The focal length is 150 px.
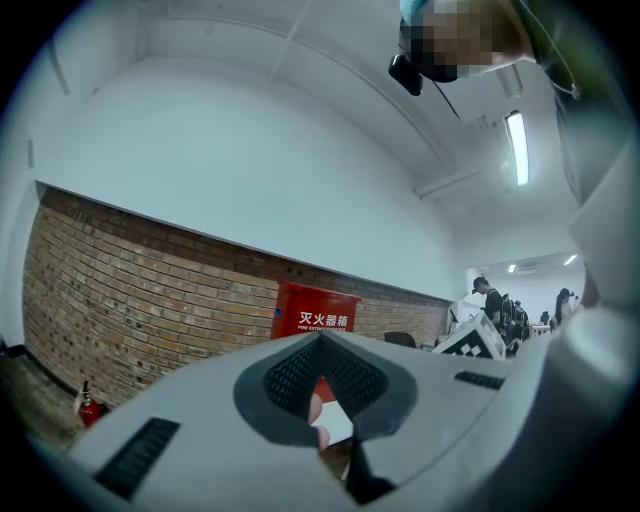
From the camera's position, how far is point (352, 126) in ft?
4.61

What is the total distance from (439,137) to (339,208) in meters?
1.84

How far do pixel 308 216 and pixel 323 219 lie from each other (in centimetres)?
11.0

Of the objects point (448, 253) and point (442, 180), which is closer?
point (442, 180)

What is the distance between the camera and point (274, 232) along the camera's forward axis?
816 millimetres

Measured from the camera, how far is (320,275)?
108.3 cm

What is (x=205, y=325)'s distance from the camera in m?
0.68

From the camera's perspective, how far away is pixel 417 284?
150.2 centimetres

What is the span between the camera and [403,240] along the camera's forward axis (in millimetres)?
1459

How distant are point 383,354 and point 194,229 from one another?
864mm

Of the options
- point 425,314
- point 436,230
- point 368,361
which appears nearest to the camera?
point 368,361

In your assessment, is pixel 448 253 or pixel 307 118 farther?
pixel 448 253

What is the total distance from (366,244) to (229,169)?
1.08 m

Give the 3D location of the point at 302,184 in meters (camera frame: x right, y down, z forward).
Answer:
(-0.107, -0.486, 0.951)

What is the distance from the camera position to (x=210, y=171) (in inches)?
26.37

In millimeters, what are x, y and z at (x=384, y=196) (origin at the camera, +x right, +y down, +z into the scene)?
(677, -618, 1410)

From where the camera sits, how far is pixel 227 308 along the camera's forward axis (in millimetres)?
758

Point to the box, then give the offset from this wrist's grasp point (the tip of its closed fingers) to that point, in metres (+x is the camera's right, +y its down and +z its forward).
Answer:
(317, 318), offset (-0.012, 0.196, 0.468)
